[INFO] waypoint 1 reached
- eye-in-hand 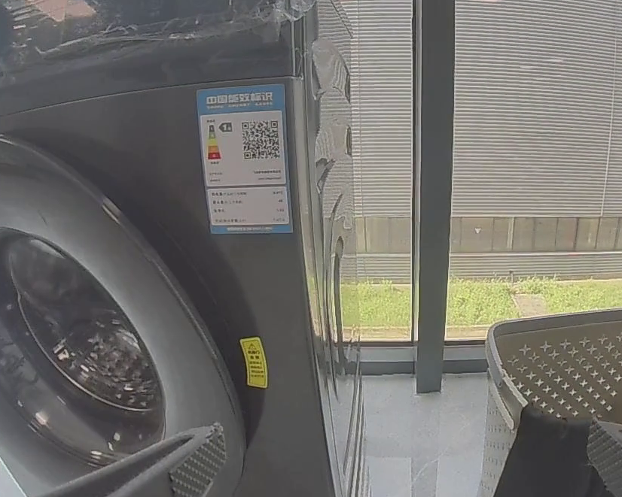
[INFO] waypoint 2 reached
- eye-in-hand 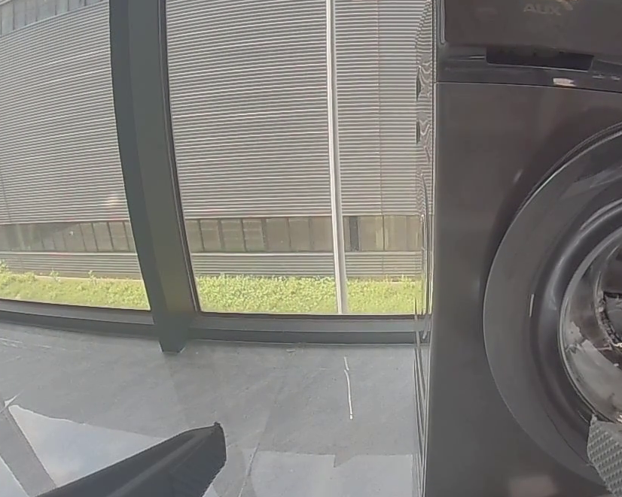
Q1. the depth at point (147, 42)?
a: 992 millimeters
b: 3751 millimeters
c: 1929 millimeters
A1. a

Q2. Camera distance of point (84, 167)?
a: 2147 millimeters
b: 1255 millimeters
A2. b

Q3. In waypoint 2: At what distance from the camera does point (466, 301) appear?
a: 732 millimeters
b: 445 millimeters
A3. b

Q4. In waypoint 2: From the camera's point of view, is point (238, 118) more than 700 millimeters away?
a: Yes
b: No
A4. a

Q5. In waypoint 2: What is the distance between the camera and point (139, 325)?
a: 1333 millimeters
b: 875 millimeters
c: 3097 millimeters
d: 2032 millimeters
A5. a

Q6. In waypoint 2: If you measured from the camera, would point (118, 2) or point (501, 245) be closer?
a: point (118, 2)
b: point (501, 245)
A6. b

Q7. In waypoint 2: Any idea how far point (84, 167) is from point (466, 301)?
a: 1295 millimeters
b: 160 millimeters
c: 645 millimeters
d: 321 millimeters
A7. a

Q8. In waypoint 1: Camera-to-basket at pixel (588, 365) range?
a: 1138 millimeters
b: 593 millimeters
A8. b

